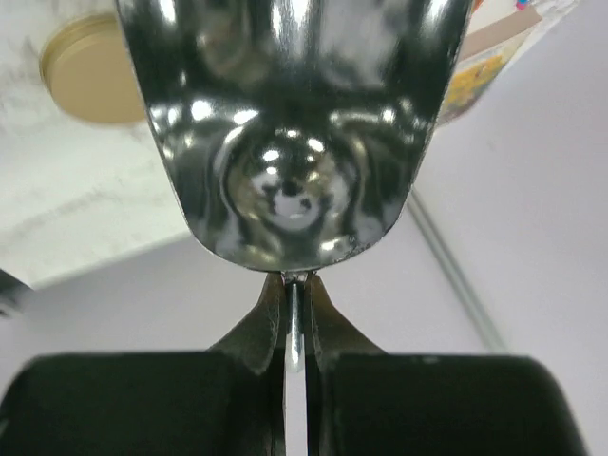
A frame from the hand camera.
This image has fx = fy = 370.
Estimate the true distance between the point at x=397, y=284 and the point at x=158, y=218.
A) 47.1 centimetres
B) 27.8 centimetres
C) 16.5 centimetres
A

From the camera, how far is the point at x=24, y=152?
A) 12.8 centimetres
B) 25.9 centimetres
B

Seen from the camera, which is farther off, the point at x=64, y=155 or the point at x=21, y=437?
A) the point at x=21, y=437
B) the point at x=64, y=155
B

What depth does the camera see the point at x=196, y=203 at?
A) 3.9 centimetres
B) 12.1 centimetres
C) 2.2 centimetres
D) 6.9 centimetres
B

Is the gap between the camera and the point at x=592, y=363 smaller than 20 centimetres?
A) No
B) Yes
A

